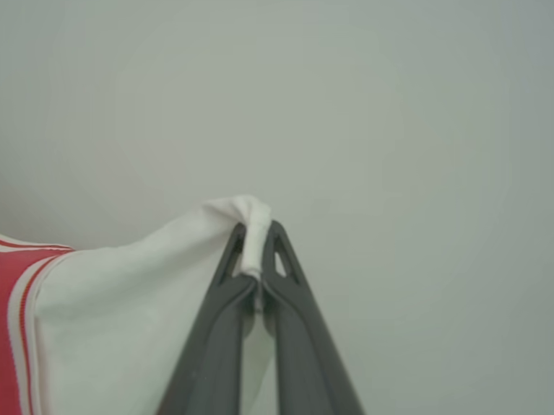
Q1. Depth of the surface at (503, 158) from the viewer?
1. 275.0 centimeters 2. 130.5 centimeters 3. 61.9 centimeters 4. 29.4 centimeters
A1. 4. 29.4 centimeters

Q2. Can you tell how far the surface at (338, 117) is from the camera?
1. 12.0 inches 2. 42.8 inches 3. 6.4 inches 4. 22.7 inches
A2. 1. 12.0 inches

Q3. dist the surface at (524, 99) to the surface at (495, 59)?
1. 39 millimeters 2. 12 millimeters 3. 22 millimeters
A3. 1. 39 millimeters

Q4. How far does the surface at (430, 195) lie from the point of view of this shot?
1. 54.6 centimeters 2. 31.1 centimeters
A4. 2. 31.1 centimeters

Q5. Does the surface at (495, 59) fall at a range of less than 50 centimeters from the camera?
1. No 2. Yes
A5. 2. Yes

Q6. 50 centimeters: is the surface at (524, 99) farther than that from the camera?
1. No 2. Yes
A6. 1. No

